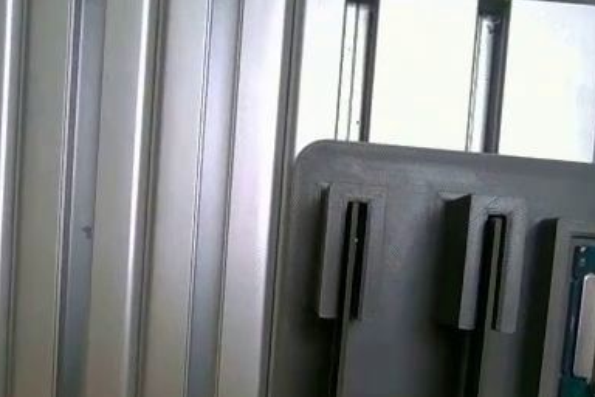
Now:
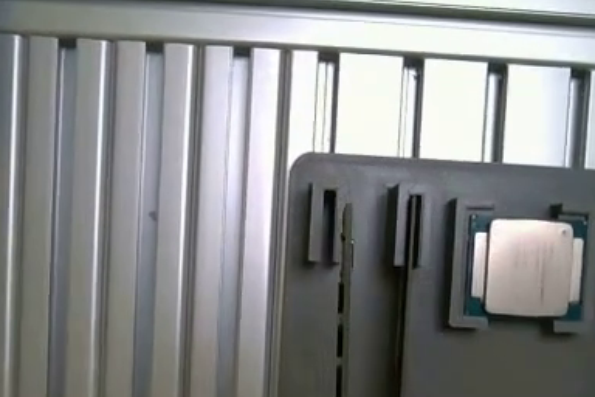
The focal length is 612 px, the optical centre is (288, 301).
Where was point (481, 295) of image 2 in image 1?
[588, 374]
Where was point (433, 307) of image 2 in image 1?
[508, 385]
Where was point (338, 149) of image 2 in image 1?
[372, 135]
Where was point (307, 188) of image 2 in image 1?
[319, 196]
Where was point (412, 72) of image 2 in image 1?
[487, 20]
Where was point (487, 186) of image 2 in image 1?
out of view
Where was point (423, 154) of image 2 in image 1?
[503, 147]
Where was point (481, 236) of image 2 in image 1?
[593, 281]
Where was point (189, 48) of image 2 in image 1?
out of view
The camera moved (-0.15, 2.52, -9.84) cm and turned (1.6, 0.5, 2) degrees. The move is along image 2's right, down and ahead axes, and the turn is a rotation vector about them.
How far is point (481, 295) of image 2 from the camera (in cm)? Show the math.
Match in image 1: (588, 374)
Lens distortion: small
Corrected for the turn = (588, 374) rotated by (-1.6, -0.5, -2) degrees = (585, 381)
Disparity in x = 585 - 481 = 104 px
Pixels from centre = 585 - 288 = 297 px
Depth = (focal length * move right - pixels from centre * move ahead) / disparity = (612 * (-0.15) - 297 * (-9.84)) / 104 = (-91.8 - (-2922.48)) / 104 = 2830.68 / 104 = 27.2 cm
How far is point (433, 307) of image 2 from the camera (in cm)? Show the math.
Match in image 1: (508, 385)
Lens distortion: small
Corrected for the turn = (508, 385) rotated by (-1.6, -0.5, -2) degrees = (506, 395)
Disparity in y = 395 - 307 = 88 px
Pixels from centre = 395 - 301 = 94 px
Depth = (focal length * move down - pixels from centre * move ahead) / disparity = (612 * 2.52 - 94 * (-9.84)) / 88 = (1542.24 - (-924.96)) / 88 = 2467.2 / 88 = 28.0 cm
